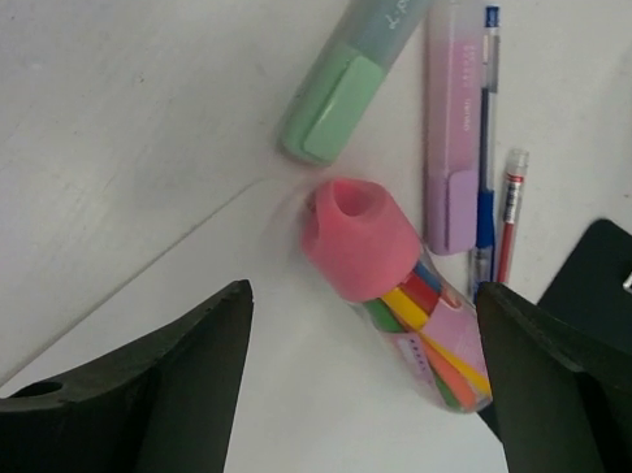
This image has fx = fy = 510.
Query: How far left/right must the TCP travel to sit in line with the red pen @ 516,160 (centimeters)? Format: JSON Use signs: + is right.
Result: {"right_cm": 7.5}
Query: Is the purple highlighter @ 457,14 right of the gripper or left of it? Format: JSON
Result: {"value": "right"}
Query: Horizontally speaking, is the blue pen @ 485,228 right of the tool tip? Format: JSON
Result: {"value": true}
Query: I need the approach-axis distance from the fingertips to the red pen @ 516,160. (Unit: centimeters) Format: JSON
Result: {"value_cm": 10.4}
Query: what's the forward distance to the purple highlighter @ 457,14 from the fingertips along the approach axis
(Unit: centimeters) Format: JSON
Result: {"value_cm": 11.0}
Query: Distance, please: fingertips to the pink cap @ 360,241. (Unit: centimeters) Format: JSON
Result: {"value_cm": 4.4}
